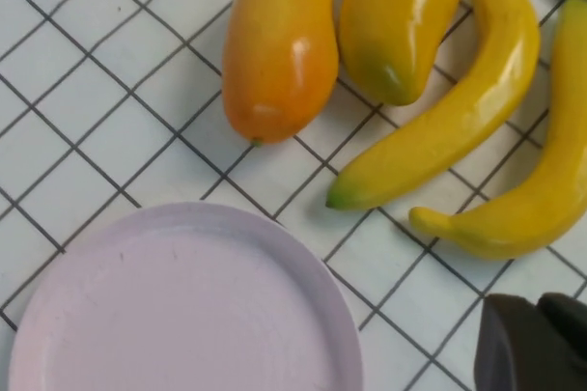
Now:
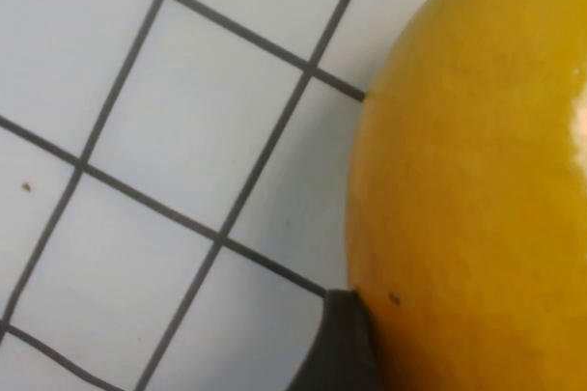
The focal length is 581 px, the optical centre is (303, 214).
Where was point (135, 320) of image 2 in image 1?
[148, 52]
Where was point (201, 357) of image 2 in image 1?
[170, 73]
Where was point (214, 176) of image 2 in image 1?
[197, 6]
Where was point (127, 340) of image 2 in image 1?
[142, 59]
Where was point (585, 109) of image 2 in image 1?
out of view
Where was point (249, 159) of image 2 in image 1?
[213, 3]
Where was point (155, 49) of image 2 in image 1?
out of view
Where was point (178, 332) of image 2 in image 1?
[163, 61]
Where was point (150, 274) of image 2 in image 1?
[160, 36]
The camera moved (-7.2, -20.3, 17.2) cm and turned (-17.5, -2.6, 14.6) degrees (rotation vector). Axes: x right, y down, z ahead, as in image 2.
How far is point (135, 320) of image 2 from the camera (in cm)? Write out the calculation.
Match in image 1: (148, 52)
Lens distortion: small
Without the rotation = (148, 52) rotated by (17.5, 2.6, -14.6) degrees = (93, -108)
Parallax in y = -108 − 320 = -428 px
Pixels from centre = -108 − 214 = -322 px
Depth = (focal length × move down − pixels from centre × move ahead) ÷ parallax = (581 × (-20.3) − (-322) × 17.2) ÷ (-428) = (-11794.3 − (-5538.4)) ÷ (-428) = -6255.9 ÷ (-428) = 14.6 cm
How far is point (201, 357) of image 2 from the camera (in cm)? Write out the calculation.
Match in image 1: (170, 73)
Lens distortion: small
Without the rotation = (170, 73) rotated by (17.5, 2.6, -14.6) degrees = (124, -90)
Parallax in y = -90 − 357 = -447 px
Pixels from centre = -90 − 214 = -304 px
Depth = (focal length × move down − pixels from centre × move ahead) ÷ parallax = (581 × (-20.3) − (-304) × 17.2) ÷ (-447) = (-11794.3 − (-5228.8)) ÷ (-447) = -6565.5 ÷ (-447) = 14.7 cm
